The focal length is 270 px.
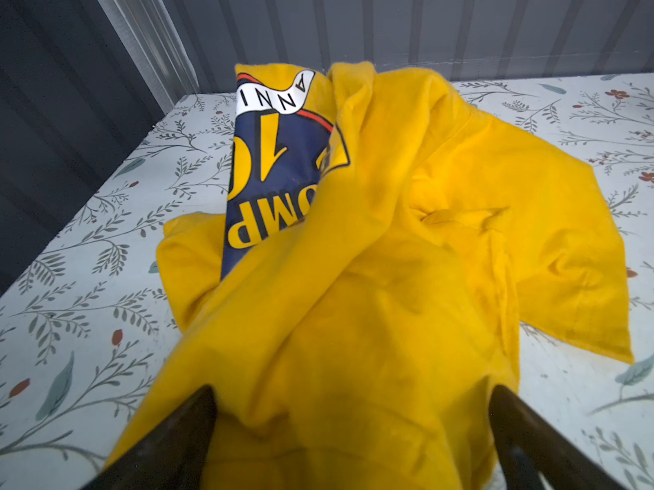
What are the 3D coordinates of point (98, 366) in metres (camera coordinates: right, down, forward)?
(-0.129, 0.065, 0.169)

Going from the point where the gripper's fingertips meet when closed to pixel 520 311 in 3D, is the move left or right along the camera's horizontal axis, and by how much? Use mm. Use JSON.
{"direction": "right", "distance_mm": 100}

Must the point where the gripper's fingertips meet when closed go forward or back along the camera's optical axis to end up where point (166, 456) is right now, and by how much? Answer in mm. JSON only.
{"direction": "back", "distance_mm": 20}

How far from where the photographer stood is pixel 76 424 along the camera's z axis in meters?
0.152

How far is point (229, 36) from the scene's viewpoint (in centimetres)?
36.3

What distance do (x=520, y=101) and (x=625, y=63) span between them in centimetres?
17.7

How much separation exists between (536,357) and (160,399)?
0.164 meters

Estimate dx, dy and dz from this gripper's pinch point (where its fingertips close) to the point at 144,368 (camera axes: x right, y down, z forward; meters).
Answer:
(-0.108, 0.014, 0.069)

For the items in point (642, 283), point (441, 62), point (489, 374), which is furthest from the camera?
point (441, 62)

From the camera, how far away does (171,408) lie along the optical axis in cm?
8.4

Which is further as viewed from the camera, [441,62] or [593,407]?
[441,62]

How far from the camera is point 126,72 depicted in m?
0.349

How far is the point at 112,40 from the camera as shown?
332 mm

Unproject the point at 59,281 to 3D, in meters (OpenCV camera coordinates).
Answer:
(-0.188, 0.024, 0.212)

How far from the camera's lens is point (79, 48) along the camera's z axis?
0.985ft

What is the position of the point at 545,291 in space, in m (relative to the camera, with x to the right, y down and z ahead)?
(0.125, 0.025, 0.146)

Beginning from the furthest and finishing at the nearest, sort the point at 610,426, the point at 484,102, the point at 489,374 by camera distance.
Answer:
the point at 484,102 > the point at 610,426 > the point at 489,374

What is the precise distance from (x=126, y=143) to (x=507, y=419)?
430mm

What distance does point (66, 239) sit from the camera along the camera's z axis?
0.783 feet

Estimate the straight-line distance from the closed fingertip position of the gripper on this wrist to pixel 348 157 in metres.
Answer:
0.086

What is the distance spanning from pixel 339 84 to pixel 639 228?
21.4 centimetres

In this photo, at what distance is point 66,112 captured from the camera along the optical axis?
0.290 metres

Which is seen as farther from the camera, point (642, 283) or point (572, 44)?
point (572, 44)

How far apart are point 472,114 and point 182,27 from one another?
0.387 meters

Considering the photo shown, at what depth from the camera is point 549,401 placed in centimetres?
12.0

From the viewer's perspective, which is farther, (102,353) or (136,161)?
(136,161)

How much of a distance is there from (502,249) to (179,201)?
246mm
